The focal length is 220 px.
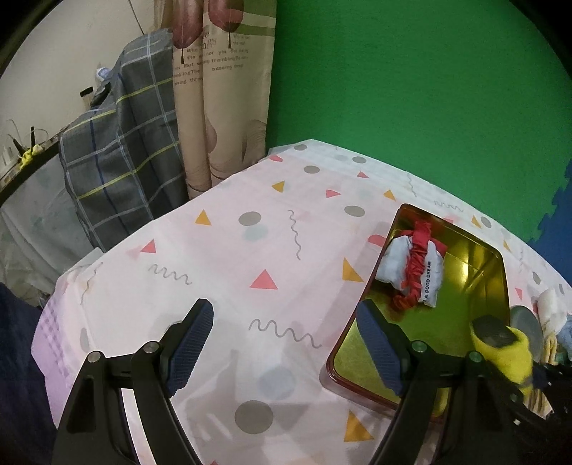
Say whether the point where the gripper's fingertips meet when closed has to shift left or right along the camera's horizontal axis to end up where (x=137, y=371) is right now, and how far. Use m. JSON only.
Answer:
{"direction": "left", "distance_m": 0.053}

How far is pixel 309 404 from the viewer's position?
0.149 metres

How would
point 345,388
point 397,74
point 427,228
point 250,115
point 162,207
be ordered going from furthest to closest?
point 162,207 → point 250,115 → point 397,74 → point 427,228 → point 345,388

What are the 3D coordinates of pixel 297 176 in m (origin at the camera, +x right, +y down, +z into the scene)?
(0.023, -0.121, 0.391)

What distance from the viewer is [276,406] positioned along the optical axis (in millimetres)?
148

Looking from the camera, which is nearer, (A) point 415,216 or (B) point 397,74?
(A) point 415,216

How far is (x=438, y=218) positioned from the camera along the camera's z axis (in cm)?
23.8

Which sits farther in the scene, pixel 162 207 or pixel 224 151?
pixel 162 207

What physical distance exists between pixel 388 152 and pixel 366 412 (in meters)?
0.485

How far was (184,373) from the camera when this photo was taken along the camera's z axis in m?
0.071

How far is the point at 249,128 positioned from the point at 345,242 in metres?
0.403

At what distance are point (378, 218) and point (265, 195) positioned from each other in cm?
17.9

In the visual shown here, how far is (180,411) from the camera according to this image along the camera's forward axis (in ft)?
0.445

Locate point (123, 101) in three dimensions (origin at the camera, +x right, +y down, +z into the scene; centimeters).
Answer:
(-44.1, -38.5, 38.5)

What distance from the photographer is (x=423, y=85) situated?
0.290 m

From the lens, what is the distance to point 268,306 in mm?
214

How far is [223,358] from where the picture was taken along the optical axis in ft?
0.574

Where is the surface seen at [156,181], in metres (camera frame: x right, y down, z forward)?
(-0.406, -0.195, 0.592)

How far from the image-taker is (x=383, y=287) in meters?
0.226

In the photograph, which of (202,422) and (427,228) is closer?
(202,422)

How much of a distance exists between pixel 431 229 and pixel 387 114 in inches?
11.61

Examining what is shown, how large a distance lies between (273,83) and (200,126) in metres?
0.289

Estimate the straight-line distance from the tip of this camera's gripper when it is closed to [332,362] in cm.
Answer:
5.9

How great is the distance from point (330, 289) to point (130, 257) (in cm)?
26.8

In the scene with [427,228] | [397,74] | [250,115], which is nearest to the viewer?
[427,228]

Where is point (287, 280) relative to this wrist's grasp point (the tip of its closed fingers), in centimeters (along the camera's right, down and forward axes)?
(0.3, 0.6, 10.5)

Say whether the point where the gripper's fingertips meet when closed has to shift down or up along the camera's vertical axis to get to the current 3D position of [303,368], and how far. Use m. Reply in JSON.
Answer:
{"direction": "down", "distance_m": 0.076}
